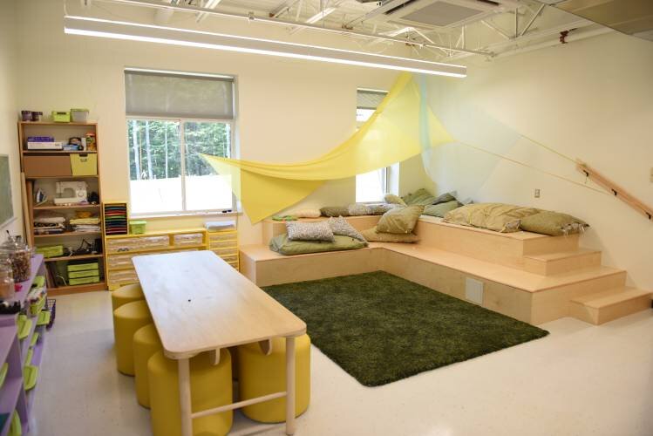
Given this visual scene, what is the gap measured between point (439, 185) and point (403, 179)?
575 millimetres

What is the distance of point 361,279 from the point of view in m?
5.38

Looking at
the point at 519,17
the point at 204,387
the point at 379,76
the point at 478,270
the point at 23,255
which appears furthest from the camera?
the point at 379,76

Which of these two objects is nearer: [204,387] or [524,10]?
[204,387]

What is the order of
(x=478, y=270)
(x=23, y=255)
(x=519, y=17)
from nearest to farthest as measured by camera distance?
(x=23, y=255) < (x=478, y=270) < (x=519, y=17)

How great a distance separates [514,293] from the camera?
407 cm

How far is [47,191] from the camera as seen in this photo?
4938mm

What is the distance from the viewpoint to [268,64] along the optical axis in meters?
5.89

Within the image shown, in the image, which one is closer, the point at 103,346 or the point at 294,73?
the point at 103,346

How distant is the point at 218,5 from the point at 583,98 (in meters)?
4.28

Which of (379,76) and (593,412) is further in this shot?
(379,76)

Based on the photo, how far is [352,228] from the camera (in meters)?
5.86

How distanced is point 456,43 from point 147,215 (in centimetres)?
476

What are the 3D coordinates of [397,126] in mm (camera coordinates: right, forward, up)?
(889, 5727, 1147)

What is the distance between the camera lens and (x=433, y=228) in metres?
5.73

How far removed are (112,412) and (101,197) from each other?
300cm

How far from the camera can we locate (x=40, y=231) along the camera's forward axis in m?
4.73

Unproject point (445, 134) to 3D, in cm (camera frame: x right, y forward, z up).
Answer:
(149, 566, 104)

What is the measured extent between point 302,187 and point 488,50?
116 inches

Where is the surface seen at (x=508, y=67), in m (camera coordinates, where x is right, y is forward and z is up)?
(2.30, 5.74, 1.90)

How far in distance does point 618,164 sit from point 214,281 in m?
4.16

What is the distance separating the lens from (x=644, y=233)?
4.45m

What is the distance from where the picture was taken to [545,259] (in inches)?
173
